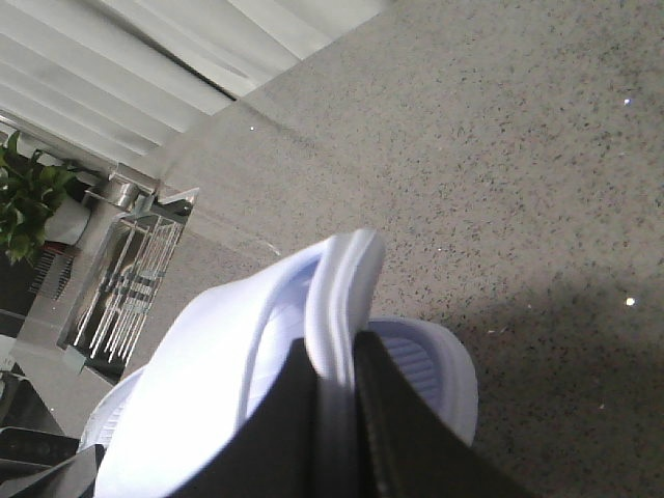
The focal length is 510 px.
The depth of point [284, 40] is 71 centimeters.
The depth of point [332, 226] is 49 centimeters.
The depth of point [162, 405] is 17 centimeters.
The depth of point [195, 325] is 18 centimeters.
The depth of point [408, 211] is 41 centimeters.
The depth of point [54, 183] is 149 centimeters.
